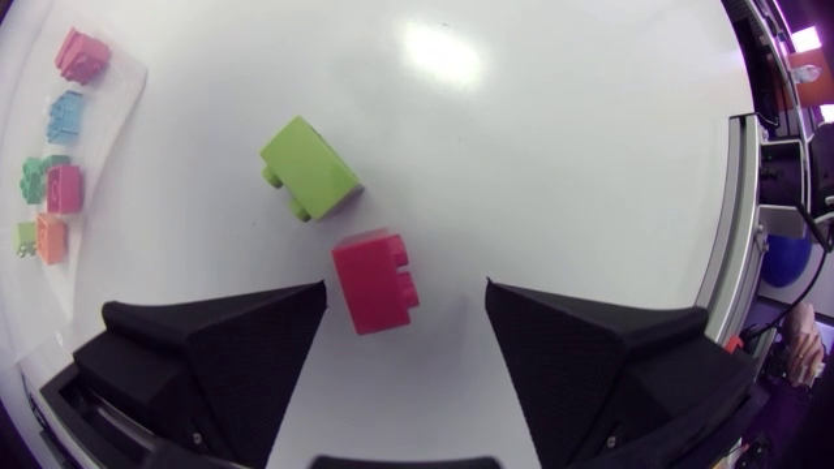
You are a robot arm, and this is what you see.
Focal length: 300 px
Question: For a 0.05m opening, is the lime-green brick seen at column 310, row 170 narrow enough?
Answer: Yes.

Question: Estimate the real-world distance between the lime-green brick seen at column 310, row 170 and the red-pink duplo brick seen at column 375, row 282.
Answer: I'd say 0.042m.

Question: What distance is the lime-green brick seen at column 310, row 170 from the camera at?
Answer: Around 0.091m.

